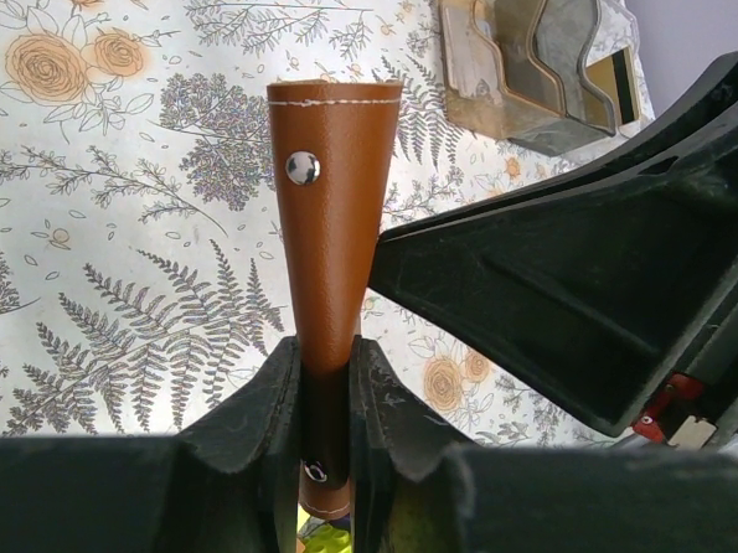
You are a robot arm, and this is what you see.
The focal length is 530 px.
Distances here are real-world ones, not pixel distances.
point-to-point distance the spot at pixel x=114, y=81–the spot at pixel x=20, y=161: 0.072 metres
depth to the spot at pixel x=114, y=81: 0.296 metres
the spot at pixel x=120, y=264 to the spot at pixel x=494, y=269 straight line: 0.215 metres
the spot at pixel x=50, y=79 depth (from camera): 0.275 metres
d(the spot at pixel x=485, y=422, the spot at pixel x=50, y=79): 0.376 metres
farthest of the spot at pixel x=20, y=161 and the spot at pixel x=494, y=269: the spot at pixel x=20, y=161
